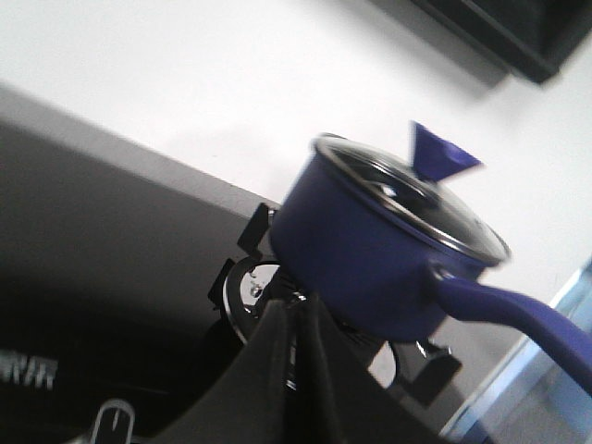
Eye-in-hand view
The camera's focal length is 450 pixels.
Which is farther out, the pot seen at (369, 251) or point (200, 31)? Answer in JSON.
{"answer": "point (200, 31)"}
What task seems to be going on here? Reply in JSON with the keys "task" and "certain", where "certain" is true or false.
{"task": "handling cookware at a stove", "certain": false}
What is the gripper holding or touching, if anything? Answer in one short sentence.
Nothing can be clearly seen held by the gripper, and the view is too dark and blurry to tell if it's touching anything.
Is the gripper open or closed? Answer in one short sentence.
It can't be told, because only a dark, blurry shape shows where the gripper might be.
